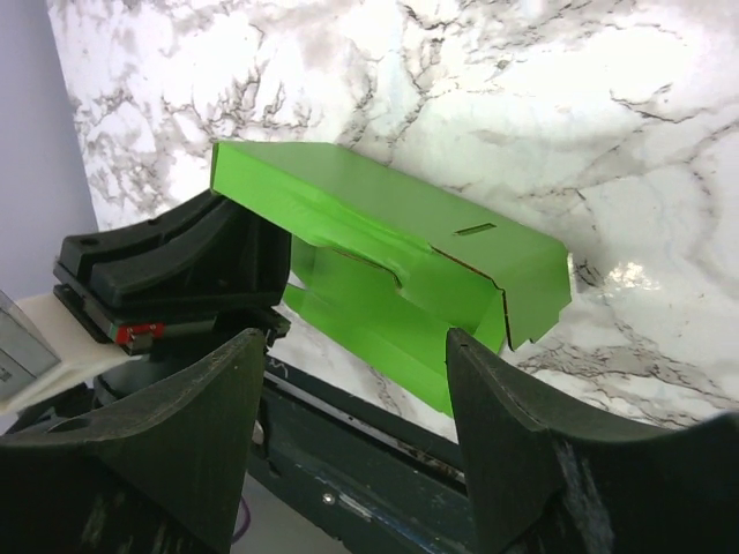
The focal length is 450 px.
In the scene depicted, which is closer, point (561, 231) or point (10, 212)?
point (561, 231)

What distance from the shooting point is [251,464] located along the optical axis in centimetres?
47.1

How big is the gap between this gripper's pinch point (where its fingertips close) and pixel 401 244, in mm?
40

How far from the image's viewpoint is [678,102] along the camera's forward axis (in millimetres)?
164

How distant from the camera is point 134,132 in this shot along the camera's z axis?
1.506 ft

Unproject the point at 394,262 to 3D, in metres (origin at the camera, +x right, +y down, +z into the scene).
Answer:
(0.008, -0.006, 0.167)

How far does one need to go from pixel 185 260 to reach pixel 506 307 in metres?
0.142

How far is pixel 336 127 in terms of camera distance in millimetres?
277

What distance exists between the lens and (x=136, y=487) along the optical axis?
0.068 m

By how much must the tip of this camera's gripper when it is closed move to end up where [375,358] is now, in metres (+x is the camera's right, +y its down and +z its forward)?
(0.008, 0.030, 0.139)

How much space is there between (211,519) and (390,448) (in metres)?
0.251

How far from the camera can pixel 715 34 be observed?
153 mm

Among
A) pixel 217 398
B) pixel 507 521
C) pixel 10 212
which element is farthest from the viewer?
pixel 10 212

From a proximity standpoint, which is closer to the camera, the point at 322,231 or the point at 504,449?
the point at 504,449

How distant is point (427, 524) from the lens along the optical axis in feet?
1.051

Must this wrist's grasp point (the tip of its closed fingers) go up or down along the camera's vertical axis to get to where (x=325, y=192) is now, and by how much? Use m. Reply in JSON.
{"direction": "up", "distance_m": 0.055}

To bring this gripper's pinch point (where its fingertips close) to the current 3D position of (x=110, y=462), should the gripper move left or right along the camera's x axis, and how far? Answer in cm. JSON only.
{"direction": "left", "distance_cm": 3.0}

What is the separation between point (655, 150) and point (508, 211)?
6.5 centimetres

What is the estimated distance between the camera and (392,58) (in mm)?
238

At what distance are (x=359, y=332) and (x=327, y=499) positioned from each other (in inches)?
7.23

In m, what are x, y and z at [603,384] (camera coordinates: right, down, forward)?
(0.108, 0.049, 0.210)

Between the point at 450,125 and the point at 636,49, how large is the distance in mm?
84

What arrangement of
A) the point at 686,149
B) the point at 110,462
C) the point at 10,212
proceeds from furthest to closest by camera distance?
the point at 10,212 → the point at 686,149 → the point at 110,462

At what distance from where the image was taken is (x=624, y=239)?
0.188m

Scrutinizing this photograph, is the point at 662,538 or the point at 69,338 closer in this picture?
the point at 662,538

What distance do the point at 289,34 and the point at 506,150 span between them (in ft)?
0.539

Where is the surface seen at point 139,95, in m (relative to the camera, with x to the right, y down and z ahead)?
(-0.225, -0.177, 0.432)
